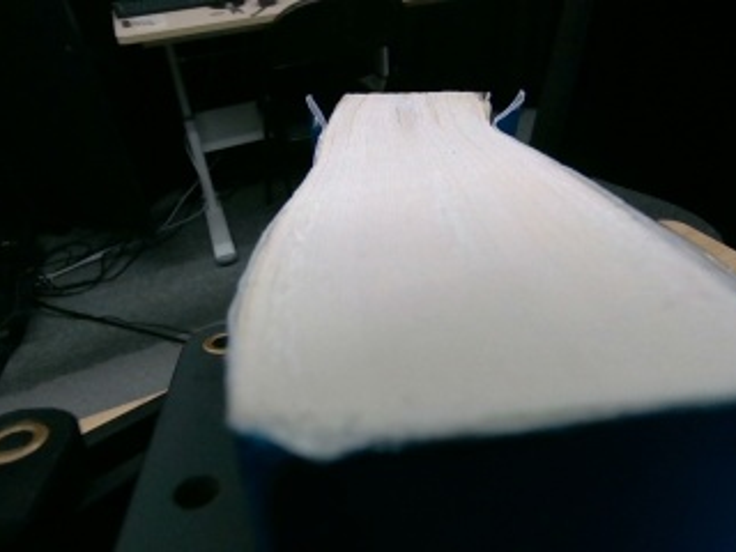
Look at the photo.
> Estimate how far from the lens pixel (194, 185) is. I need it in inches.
78.6
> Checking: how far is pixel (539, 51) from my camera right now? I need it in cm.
225.4
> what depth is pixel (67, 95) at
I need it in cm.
135.6
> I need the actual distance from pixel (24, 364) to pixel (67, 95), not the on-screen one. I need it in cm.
74.6
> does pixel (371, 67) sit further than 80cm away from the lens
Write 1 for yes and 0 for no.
1
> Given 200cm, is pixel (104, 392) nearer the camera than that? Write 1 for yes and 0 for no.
1
